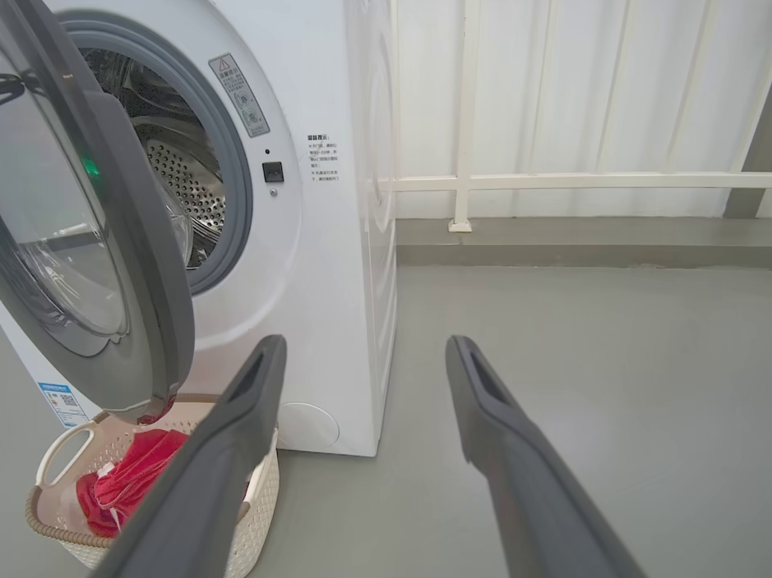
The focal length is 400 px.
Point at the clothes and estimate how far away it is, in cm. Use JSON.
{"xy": [131, 471], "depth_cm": 50.0}
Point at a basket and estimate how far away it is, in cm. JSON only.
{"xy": [50, 521], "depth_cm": 51.1}
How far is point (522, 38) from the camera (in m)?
1.17
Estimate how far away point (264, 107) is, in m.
0.43
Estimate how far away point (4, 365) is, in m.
1.04
